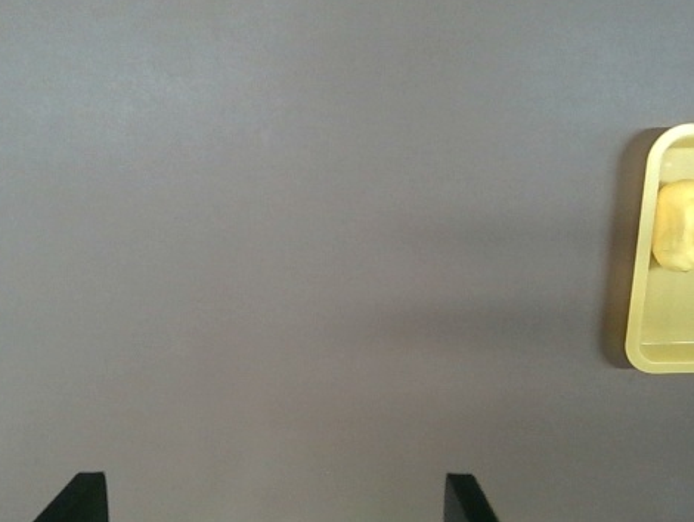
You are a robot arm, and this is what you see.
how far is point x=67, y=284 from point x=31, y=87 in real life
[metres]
0.211m
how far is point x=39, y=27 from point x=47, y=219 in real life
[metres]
0.196m
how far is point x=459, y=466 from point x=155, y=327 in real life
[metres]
0.390m
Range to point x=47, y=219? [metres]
0.611m
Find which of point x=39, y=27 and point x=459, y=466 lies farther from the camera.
point x=459, y=466
